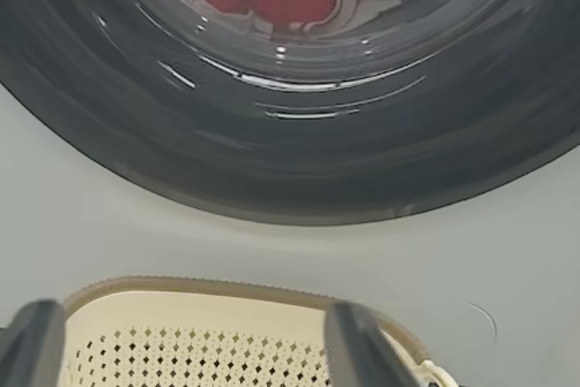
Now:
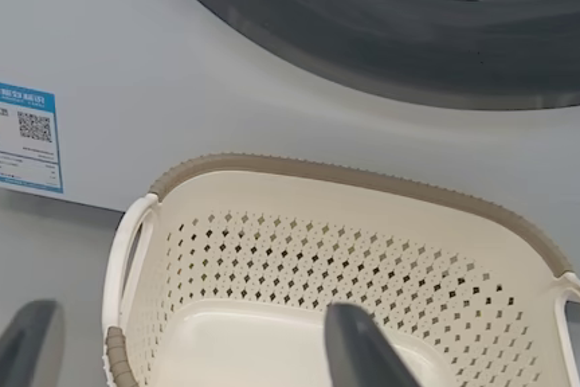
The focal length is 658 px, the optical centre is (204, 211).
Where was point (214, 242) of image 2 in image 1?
[123, 355]
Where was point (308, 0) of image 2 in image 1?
[172, 147]
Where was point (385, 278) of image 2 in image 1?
[282, 377]
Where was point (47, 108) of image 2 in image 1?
out of view
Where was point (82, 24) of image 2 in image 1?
out of view
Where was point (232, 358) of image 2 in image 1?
out of view
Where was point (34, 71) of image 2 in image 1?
out of view
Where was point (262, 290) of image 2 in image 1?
out of view
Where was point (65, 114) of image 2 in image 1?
out of view
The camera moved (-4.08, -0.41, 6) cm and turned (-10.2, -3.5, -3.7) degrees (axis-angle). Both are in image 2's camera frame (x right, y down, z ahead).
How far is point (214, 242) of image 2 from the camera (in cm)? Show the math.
Match in image 1: (123, 355)
Lens distortion: small
With the camera's turn undone = (123, 355) rotated by (10.2, 3.5, 3.7) degrees = (160, 231)
Disparity in x = 160 − 214 = -54 px
Pixels from centre = 160 − 204 = -44 px
Depth = (focal length × move right − pixels from centre × move ahead) ÷ disparity = (658 × (-4.08) − (-44) × 6) ÷ (-54) = (-2684.64 − (-264)) ÷ (-54) = -2420.64 ÷ (-54) = 44.8 cm
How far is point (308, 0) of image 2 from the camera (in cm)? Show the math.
Match in image 1: (172, 147)
Lens distortion: small
With the camera's turn undone = (172, 147) rotated by (10.2, 3.5, 3.7) degrees = (220, 25)
Disparity in x = 220 − 308 = -88 px
Pixels from centre = 220 − 204 = 16 px
Depth = (focal length × move right − pixels from centre × move ahead) ÷ disparity = (658 × (-4.08) − 16 × 6) ÷ (-88) = (-2684.64 − 96) ÷ (-88) = -2780.64 ÷ (-88) = 31.6 cm
